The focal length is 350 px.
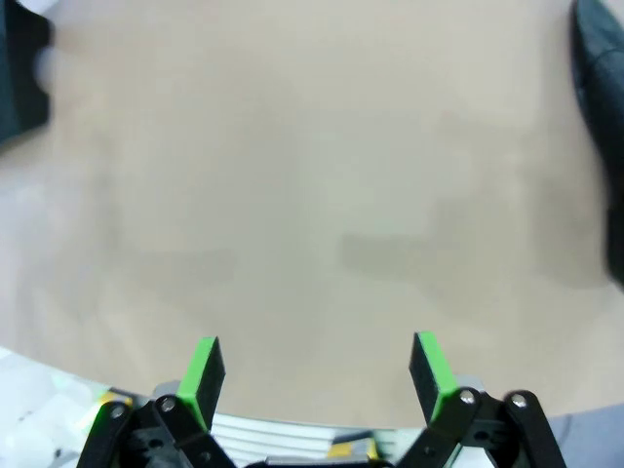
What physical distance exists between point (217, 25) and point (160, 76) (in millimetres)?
81

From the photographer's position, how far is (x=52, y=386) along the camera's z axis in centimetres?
61.3

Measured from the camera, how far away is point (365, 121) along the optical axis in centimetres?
28.5

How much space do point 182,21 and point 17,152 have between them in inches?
14.01

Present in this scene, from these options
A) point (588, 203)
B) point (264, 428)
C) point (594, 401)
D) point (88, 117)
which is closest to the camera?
point (588, 203)

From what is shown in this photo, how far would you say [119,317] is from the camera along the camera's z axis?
399 millimetres

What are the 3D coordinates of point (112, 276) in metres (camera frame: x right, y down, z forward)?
(-0.246, 0.043, 0.388)

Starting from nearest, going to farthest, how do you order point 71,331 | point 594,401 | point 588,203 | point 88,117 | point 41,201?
1. point 588,203
2. point 594,401
3. point 88,117
4. point 41,201
5. point 71,331

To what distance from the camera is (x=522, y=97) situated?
24.7 centimetres

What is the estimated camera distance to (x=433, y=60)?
0.851ft

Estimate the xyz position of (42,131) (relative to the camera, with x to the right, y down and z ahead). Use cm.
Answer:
(-38.2, -15.7, 37.9)

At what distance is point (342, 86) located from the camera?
0.283m

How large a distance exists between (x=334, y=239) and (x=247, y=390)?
20.4 cm

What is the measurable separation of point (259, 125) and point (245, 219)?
0.293ft

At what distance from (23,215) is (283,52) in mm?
464

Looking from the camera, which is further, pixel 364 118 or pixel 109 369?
pixel 109 369

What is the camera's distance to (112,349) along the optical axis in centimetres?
41.7

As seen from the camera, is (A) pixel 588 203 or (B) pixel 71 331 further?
(B) pixel 71 331

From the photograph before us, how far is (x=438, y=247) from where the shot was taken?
0.959ft

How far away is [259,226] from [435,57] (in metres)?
0.220

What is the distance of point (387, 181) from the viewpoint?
0.957ft

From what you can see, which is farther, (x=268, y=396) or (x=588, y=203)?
(x=268, y=396)

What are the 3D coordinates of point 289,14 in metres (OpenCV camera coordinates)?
(-0.021, -0.209, 0.278)
